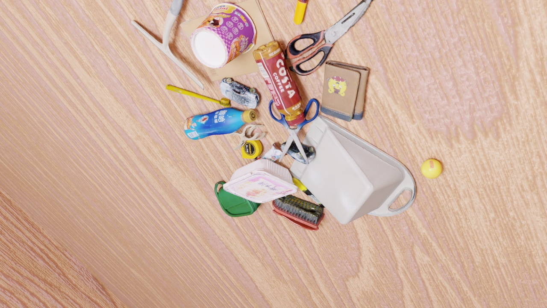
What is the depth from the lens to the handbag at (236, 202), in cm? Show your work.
Opposite edges: (214, 185), (255, 211)
Physical size across the view: about 14.2 cm
Size in pixels = sqrt((255 - 214)^2 + (211 - 185)^2) = 49 px
Focal length: about 390 px
Distance = focal length * physical size / size in pixels = 390 * 14.2 / 49 = 113.0 cm
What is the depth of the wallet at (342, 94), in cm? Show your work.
Opposite edges: (347, 63), (340, 119)
Physical size across the view: about 11.3 cm
Size in pixels = sqrt((347 - 340)^2 + (119 - 63)^2) = 56 px
Distance = focal length * physical size / size in pixels = 390 * 11.3 / 56 = 78.7 cm
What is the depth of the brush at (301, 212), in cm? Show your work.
Opposite edges: (272, 202), (321, 220)
Physical size across the view: about 14.6 cm
Size in pixels = sqrt((321 - 272)^2 + (220 - 202)^2) = 52 px
Distance = focal length * physical size / size in pixels = 390 * 14.6 / 52 = 109.5 cm
